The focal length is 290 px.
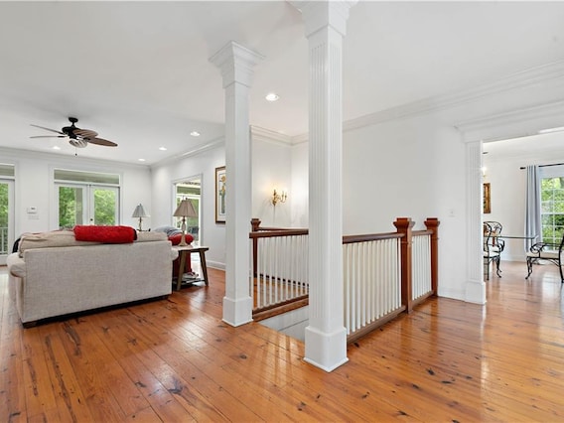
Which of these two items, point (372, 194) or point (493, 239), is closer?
point (372, 194)

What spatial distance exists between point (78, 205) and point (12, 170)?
4.69 ft

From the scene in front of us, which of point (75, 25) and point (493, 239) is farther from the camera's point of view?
point (493, 239)

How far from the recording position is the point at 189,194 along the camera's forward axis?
7.30 metres

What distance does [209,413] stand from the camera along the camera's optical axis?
4.89 ft

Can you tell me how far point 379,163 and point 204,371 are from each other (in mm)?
3543

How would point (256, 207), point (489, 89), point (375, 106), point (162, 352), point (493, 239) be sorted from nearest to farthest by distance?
point (162, 352)
point (489, 89)
point (375, 106)
point (256, 207)
point (493, 239)

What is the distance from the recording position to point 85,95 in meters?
3.54

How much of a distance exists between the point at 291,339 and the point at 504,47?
3.15m

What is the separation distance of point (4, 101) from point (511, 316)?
21.1 feet

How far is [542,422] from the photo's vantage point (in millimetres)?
1490

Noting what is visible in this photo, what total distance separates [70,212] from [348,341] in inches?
287

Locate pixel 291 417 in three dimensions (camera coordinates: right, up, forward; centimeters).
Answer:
(4, -104, 147)

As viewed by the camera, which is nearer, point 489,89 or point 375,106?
point 489,89

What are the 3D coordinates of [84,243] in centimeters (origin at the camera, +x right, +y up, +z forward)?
(-210, -34, 301)

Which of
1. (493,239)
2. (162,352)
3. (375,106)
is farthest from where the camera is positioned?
(493,239)

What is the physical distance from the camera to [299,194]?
17.6 feet

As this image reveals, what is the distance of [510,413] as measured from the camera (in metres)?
1.55

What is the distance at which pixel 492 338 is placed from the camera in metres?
2.51

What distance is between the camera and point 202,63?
283 centimetres

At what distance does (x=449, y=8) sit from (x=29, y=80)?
4.09m

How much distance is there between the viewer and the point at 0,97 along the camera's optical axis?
349cm

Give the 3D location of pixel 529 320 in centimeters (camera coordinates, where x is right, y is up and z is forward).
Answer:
(240, -106, 294)
